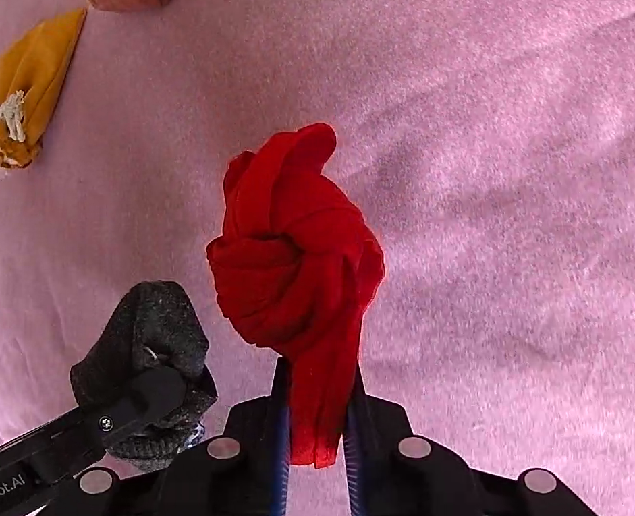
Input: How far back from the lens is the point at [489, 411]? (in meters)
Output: 0.150 m
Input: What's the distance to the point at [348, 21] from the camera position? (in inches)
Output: 6.6 in
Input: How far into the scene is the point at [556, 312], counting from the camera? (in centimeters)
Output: 13.8 cm
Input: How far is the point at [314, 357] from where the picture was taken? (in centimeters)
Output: 10.1 cm
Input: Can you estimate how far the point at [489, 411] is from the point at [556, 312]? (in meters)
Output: 0.048 m
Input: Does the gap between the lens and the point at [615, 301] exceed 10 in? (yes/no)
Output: no
